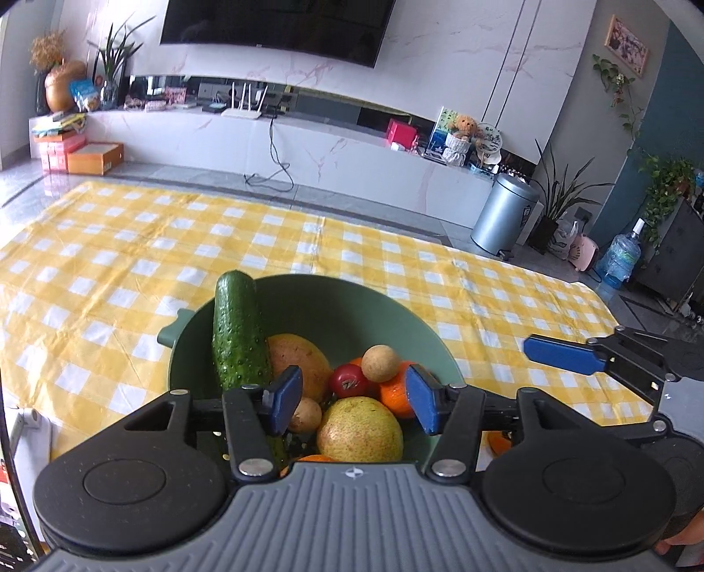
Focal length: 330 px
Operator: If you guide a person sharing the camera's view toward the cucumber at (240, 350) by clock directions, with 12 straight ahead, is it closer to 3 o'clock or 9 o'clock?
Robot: 9 o'clock
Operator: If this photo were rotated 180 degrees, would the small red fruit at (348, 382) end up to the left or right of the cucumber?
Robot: left
